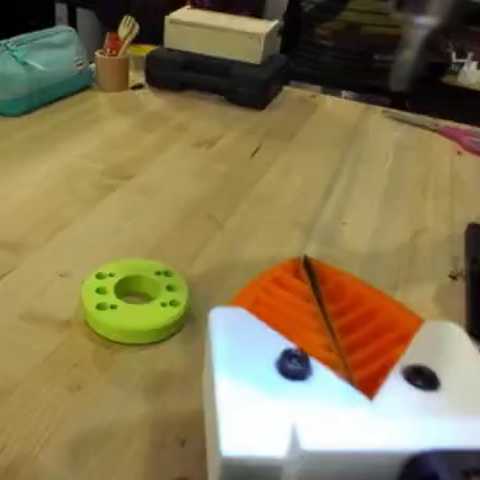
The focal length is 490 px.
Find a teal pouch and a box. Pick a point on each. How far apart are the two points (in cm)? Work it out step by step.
Teal pouch: pixel (28, 71), depth ≈ 75.2 cm
Box: pixel (234, 38), depth ≈ 85.1 cm
Gap across the image ≈ 34.1 cm
Depth gap = 85.1 - 75.2 = 9.9 cm
Straight-line distance = √(gap across the image² + depth gap²) = √(34.1² + 9.9²) = 35.5 cm
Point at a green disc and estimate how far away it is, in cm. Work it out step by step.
Pixel: (135, 288)
Opposite edges: (83, 302), (187, 302)
Size in the image = 187 - 83 = 104 px
Real size ≈ 8.2 cm
Distance = focal length · real size / size in the image = 490 · 8.2 / 104 = 38.6 cm
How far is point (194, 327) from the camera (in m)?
0.397
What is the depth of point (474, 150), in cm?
75.8
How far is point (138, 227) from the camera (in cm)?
51.1
